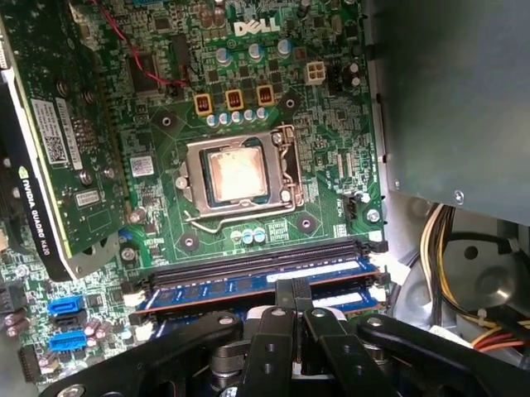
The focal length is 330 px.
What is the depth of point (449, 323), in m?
0.228
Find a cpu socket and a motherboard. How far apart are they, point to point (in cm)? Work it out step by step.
Cpu socket: at (233, 177), depth ≈ 19.7 cm
Motherboard: at (201, 128), depth ≈ 19.6 cm
Gap across the image ≈ 3.5 cm
Depth gap = 19.7 - 19.6 = 0.1 cm
Total distance = sqrt(gap across the image^2 + depth gap^2) = sqrt(3.5^2 + 0.1^2) = 3.5 cm
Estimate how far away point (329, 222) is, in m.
0.209
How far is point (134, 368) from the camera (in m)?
0.085
